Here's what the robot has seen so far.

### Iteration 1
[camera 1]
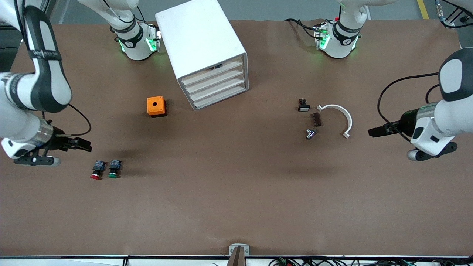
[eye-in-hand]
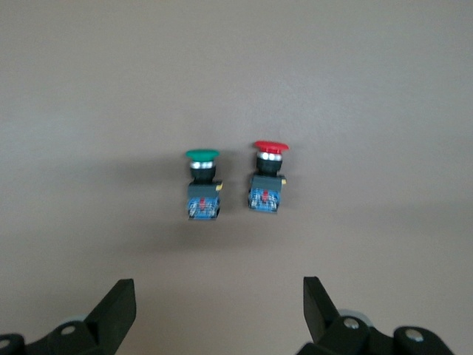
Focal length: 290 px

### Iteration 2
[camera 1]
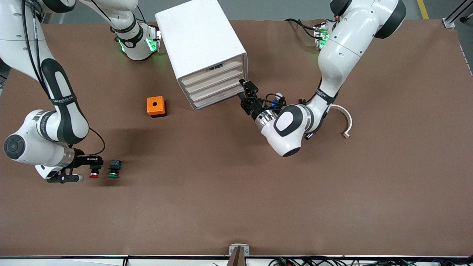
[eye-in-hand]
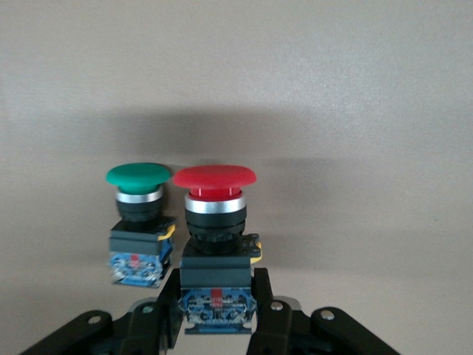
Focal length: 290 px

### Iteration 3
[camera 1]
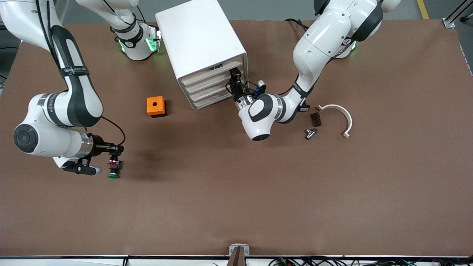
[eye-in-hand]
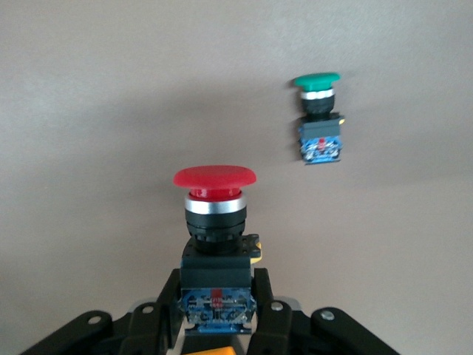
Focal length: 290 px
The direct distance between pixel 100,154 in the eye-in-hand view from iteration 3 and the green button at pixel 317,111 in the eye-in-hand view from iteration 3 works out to 227 mm.
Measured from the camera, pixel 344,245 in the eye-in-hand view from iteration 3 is 322 mm away.
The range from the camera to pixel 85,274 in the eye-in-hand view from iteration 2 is 221 mm.
